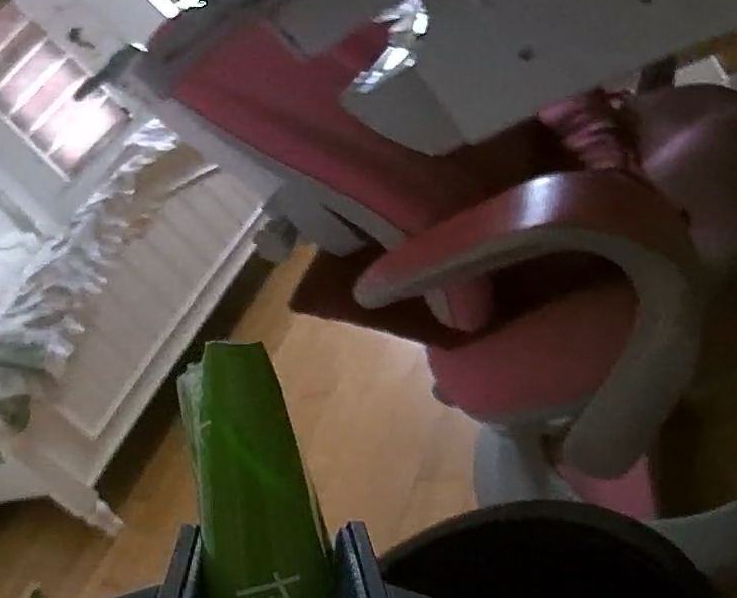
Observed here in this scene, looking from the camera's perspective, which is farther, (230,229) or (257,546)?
(230,229)

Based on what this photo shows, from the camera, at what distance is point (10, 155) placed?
3.795m

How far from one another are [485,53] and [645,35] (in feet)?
0.250

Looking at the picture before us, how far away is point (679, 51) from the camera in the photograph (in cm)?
23.7

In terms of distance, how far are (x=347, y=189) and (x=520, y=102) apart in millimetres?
185

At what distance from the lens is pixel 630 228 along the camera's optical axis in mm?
318

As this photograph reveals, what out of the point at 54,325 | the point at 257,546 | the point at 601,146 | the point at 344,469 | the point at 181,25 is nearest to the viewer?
the point at 257,546

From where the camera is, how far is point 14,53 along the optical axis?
144.68 inches

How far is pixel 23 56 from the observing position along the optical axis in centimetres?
370.8

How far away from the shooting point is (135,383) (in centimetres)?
190.6

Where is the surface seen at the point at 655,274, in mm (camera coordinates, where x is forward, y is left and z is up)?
(325, -163, 19)

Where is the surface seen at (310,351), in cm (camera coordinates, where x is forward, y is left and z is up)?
(181.6, 17.1, -15.3)

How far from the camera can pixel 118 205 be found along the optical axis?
2016 millimetres

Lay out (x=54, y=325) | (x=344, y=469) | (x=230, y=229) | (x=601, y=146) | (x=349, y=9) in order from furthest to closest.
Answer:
1. (x=230, y=229)
2. (x=54, y=325)
3. (x=344, y=469)
4. (x=601, y=146)
5. (x=349, y=9)

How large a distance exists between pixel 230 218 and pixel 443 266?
7.094 ft

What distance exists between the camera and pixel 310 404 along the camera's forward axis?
1583mm

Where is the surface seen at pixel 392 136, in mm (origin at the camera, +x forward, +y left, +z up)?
(329, -15, 88)

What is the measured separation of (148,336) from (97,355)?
8.60 inches

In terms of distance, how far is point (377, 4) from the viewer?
0.676 ft

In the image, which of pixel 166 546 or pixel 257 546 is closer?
pixel 257 546

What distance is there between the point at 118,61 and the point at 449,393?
0.539 metres

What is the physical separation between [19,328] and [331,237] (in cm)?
142.6

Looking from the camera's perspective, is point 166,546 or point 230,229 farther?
point 230,229
